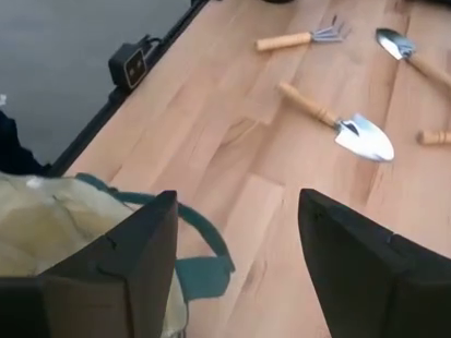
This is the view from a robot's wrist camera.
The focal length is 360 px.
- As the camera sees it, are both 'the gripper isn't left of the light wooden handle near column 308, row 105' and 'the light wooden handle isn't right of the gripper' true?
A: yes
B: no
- B
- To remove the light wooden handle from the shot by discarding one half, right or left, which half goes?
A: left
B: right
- B
